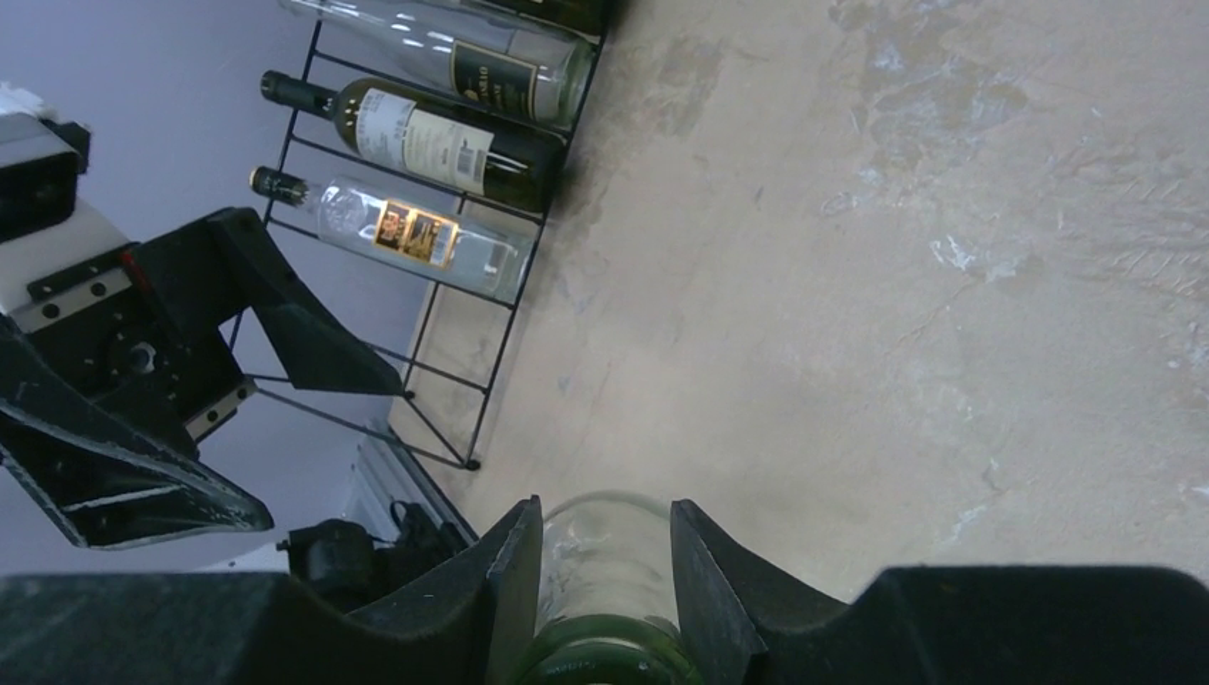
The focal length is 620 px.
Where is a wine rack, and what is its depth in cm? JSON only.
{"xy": [464, 460], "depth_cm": 65.0}
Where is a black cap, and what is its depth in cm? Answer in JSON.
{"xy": [270, 181], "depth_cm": 58.9}
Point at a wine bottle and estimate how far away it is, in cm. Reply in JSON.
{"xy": [468, 256], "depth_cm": 57.3}
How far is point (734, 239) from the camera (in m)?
0.432
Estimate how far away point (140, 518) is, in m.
0.257
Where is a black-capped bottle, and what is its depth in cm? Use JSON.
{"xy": [485, 156], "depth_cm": 54.7}
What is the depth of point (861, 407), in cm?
34.2
